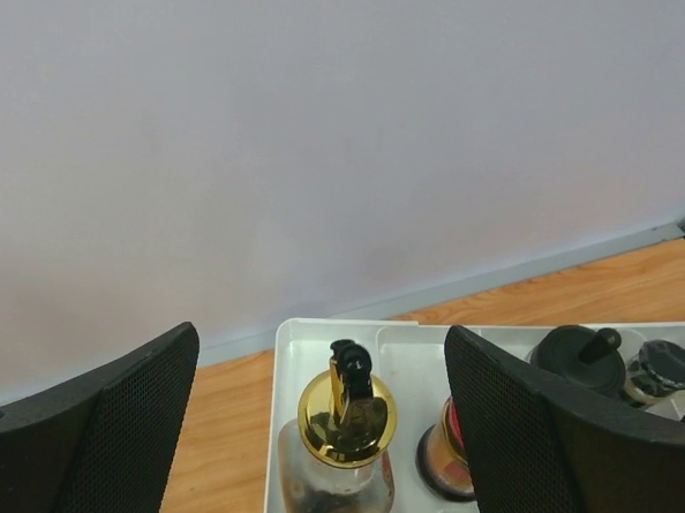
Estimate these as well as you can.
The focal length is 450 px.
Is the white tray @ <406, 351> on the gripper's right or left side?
right
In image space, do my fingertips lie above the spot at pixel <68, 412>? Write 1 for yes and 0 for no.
1
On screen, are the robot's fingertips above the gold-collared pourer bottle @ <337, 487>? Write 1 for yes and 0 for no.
1
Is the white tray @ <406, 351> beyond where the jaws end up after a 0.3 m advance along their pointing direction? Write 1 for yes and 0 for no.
0
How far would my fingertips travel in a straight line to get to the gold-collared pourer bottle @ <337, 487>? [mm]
79
